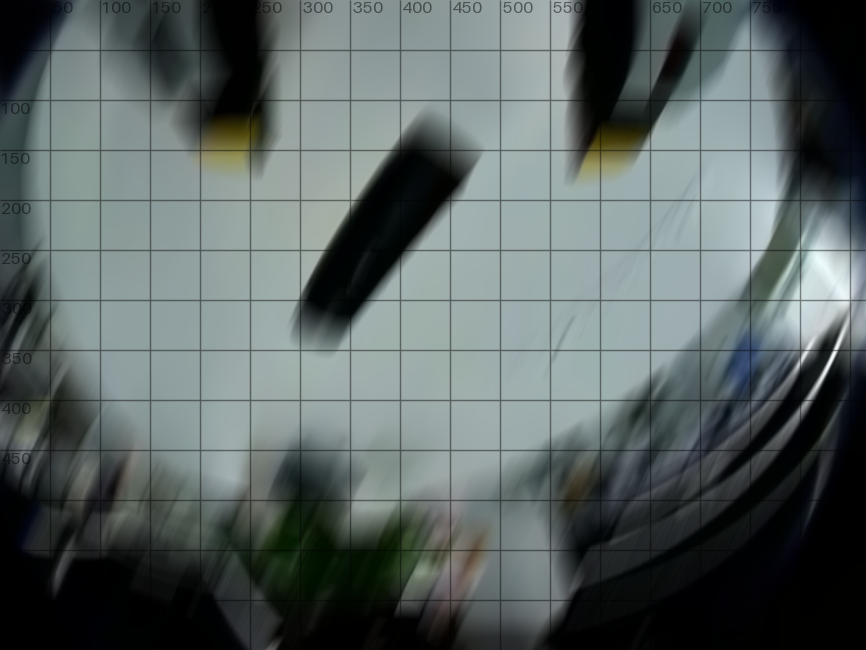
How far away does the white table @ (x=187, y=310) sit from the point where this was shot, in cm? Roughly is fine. roughly 19 cm
